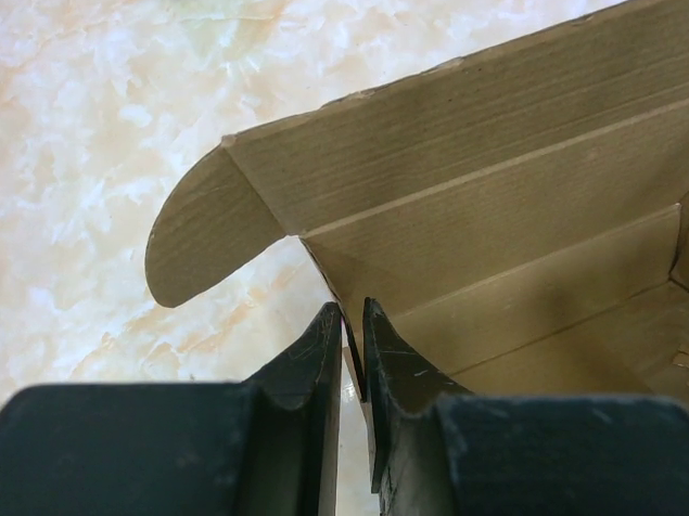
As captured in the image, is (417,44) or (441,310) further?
(417,44)

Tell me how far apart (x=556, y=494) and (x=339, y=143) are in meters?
0.089

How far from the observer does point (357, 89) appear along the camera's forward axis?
0.923 ft

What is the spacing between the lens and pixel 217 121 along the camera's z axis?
286 millimetres

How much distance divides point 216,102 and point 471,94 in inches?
9.14

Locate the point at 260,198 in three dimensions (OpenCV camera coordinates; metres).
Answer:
(-0.021, -0.015, 0.110)

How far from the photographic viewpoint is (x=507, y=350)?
8.60 inches

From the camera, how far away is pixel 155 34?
31.3cm

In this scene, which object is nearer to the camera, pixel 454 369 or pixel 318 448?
pixel 318 448

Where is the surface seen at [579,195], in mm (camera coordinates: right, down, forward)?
(88, -23, 156)

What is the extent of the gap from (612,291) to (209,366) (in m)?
0.222

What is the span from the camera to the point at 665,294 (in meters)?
0.222

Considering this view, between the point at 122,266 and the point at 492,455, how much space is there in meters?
0.278

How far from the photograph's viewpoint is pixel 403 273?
167 millimetres

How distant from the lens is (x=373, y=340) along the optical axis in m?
0.104

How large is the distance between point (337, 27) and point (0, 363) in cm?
30.7

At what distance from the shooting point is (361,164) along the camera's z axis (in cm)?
11.2

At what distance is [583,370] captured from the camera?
21.2 centimetres

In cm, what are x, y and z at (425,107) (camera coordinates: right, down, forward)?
(2.0, -3.7, 10.3)

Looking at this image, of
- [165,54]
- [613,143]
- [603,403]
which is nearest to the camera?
[603,403]

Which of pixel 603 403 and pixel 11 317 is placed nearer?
pixel 603 403

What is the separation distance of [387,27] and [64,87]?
0.779ft

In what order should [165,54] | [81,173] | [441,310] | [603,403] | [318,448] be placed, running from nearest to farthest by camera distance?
[603,403] < [318,448] < [441,310] < [81,173] < [165,54]
